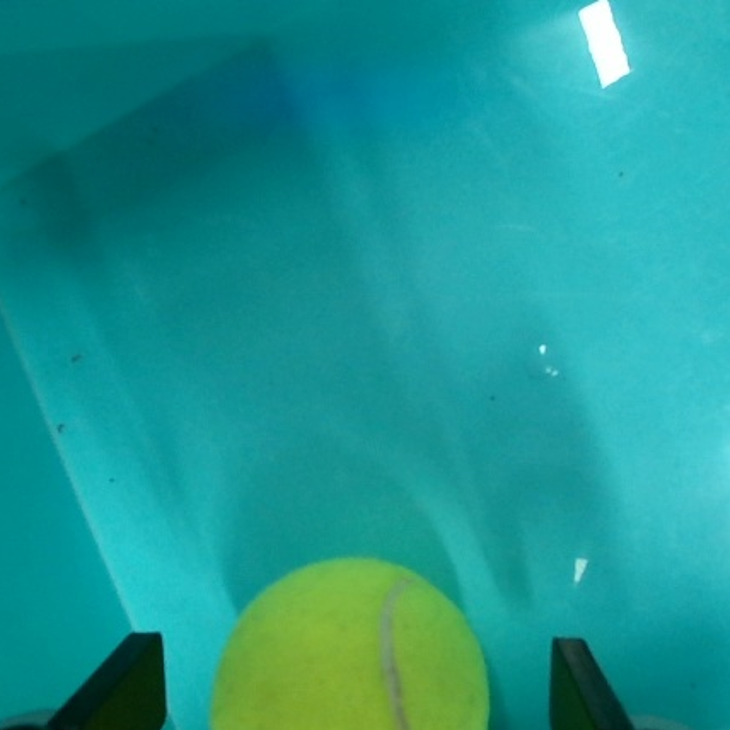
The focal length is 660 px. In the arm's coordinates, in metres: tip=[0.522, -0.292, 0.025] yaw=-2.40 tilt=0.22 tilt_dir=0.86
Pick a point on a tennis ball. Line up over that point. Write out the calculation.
Tennis ball: at (352, 691)
Where the gripper would land: (363, 652)
Error right in the image ≈ 0.005 m
Error up in the image ≈ 0.004 m
Image right, in the arm's axes = (cos(yaw), sin(yaw)) = (cos(-2.40), sin(-2.40)) = (-0.737, -0.675)
Image up, in the arm's axes = (-sin(yaw), cos(yaw)) = (0.675, -0.737)
Move = error right · image right + error up · image up = 0.005 · (-0.737, -0.675) + 0.004 · (0.675, -0.737) = (-0.001, -0.006) m
Goal = tip + move = (0.522, -0.292) + (-0.001, -0.006) = (0.521, -0.298) m
Length of the move = √((-0.001)² + (-0.006)²) = 0.006 m
Lined up to begin with (within 0.02 m)? 0.006 < 0.02, so yes
